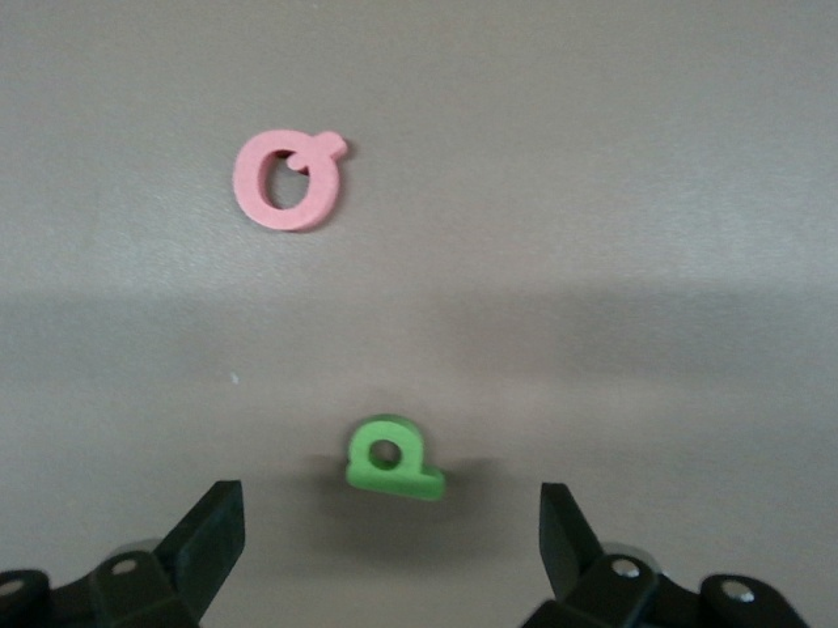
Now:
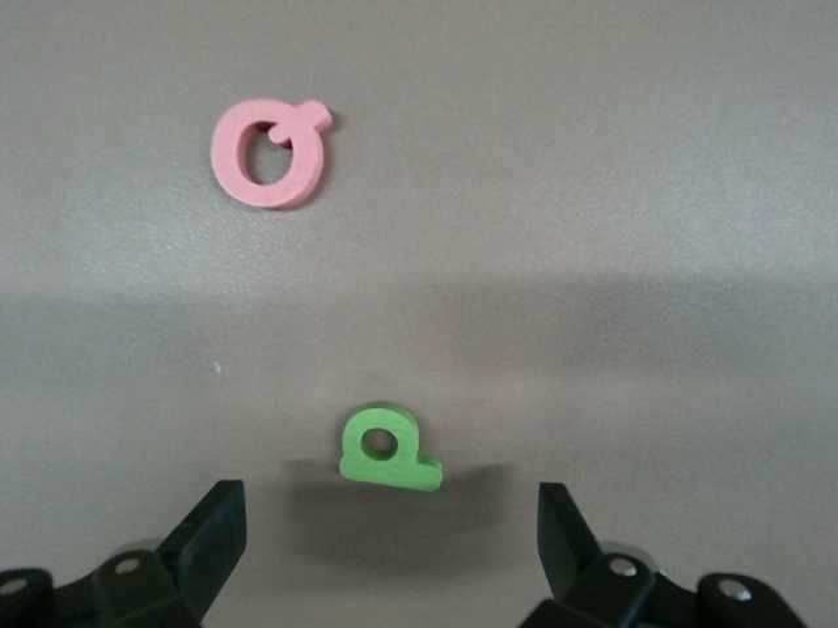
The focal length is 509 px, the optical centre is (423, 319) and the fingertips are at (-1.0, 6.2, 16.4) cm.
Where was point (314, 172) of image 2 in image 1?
[329, 197]
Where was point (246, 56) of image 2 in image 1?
[269, 88]
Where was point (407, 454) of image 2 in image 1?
[411, 465]
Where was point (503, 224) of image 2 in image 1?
[506, 249]
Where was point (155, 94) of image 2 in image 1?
[182, 122]
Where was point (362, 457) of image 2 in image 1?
[367, 466]
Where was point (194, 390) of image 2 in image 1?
[211, 399]
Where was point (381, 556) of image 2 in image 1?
[387, 547]
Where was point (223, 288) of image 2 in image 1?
[241, 304]
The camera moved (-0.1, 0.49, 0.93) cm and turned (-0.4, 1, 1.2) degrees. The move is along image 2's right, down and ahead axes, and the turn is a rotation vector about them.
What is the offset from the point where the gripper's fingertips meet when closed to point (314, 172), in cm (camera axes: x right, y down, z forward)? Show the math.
In image 1: (329, 197)
Lens distortion: small
Without the rotation = (329, 197) rotated by (0.4, -1, -1.2) degrees = (317, 195)
Shift in y = 195 - 172 = 23 px
Pixels from centre = 195 - 319 = -124 px
Depth = (focal length * move down - pixels from centre * move ahead) / shift = (509 * 0.49 - (-124) * 0.93) / 23 = (249.41 - (-115.32)) / 23 = 364.73 / 23 = 15.9 cm
Right of the camera = (x - centre x) * depth / focal length = (314 - 423) * 15.9 / 509 = -3.4 cm
Down from the camera = (y - centre y) * depth / focal length = (172 - 319) * 15.9 / 509 = -4.6 cm
Offset = (right, down, depth) - fingertips = (-3.4, -4.6, 15.9) - (-1.0, 6.2, 16.4) = (-2.4, -10.8, -0.5) cm
Would the fingertips close on that exact spot? no
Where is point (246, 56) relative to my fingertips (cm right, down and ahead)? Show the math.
In image 1: (269, 88)
Lens distortion: small
Without the rotation = (269, 88) rotated by (0.4, -1, -1.2) degrees = (254, 86)
Shift in y = 86 - 56 = 30 px
Pixels from centre = 86 - 319 = -233 px
Depth = (focal length * move down - pixels from centre * move ahead) / shift = (509 * 0.49 - (-233) * 0.93) / 30 = (249.41 - (-216.69)) / 30 = 466.1 / 30 = 15.5 cm
Right of the camera = (x - centre x) * depth / focal length = (246 - 423) * 15.5 / 509 = -5.4 cm
Down from the camera = (y - centre y) * depth / focal length = (56 - 319) * 15.5 / 509 = -8.0 cm
Offset = (right, down, depth) - fingertips = (-5.4, -8.0, 15.5) - (-1.0, 6.2, 16.4) = (-4.4, -14.2, -0.9) cm
Would the fingertips close on that exact spot? no
